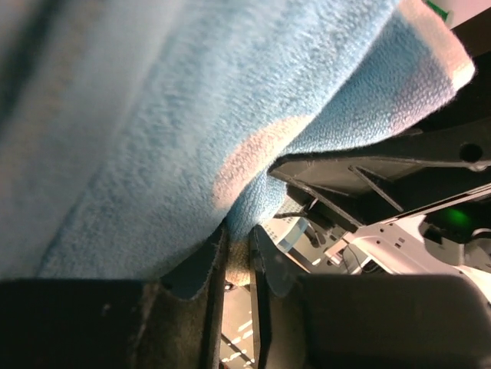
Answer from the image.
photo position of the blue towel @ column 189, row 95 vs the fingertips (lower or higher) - higher
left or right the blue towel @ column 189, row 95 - left
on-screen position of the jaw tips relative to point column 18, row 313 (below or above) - above
